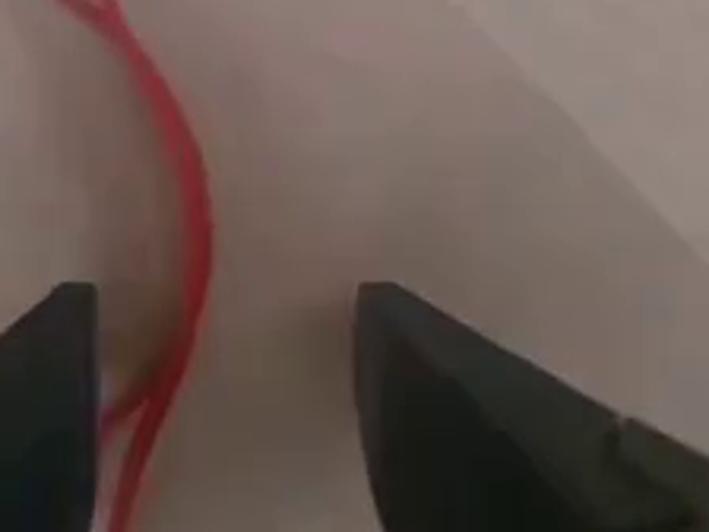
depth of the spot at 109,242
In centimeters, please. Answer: about 10.0 cm
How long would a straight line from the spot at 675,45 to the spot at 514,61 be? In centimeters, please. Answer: about 1.6 cm
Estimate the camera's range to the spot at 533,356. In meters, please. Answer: about 0.112 m
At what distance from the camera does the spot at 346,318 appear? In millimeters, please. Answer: about 107 mm
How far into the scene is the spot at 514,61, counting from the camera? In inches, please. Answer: about 4.2 in
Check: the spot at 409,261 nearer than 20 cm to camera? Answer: yes
